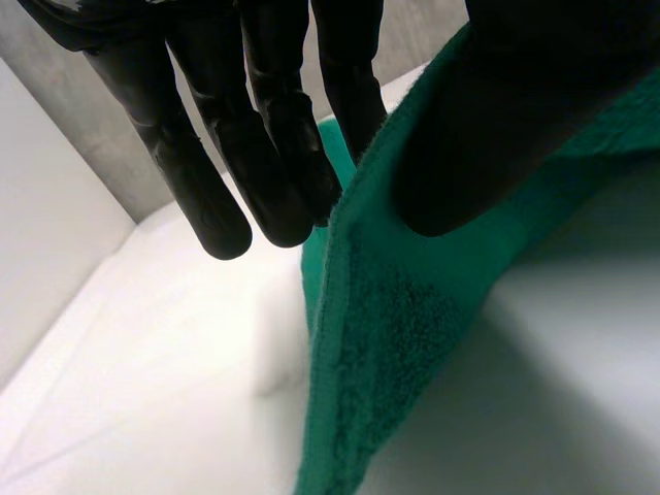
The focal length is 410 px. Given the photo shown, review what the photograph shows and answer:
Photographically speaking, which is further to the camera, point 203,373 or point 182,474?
point 203,373

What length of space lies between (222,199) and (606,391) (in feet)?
0.453

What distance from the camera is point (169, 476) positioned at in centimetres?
17.1

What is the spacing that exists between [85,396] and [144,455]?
4.08 inches

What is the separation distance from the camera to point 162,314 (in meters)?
0.312

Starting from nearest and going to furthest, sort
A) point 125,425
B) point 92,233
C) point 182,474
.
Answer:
1. point 182,474
2. point 125,425
3. point 92,233

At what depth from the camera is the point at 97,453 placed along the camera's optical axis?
206mm

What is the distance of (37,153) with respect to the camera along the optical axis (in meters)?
0.554

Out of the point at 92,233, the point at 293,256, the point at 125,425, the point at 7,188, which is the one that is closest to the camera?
the point at 125,425

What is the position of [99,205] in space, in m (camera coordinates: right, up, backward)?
(-0.363, 0.071, -0.630)

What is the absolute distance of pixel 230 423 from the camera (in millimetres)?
181

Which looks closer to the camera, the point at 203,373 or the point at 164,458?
the point at 164,458

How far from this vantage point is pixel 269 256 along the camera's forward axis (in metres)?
0.309

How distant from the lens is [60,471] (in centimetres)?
20.7

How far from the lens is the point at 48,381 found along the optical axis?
0.310 meters

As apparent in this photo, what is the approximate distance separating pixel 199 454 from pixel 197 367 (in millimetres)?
62

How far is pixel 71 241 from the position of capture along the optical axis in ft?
1.725

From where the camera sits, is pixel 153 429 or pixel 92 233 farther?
pixel 92 233

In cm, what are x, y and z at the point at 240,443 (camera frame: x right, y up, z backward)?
(-3.8, -8.1, -16.9)

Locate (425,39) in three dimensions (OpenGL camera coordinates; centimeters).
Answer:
(15.7, 35.1, -66.7)

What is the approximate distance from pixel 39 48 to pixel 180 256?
17.67 inches

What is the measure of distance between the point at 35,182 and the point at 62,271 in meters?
0.135

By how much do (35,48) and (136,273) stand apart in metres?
0.424
